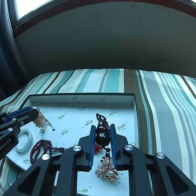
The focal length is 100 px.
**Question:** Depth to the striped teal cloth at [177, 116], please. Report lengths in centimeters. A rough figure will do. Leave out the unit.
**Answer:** 20

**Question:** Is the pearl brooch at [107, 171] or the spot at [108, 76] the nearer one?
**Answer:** pearl brooch at [107, 171]

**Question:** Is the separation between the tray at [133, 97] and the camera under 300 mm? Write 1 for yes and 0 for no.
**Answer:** 1

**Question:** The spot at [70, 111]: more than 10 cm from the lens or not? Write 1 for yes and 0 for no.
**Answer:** 1

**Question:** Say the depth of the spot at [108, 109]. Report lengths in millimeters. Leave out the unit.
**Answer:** 247

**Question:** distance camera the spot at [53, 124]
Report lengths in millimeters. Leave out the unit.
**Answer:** 237

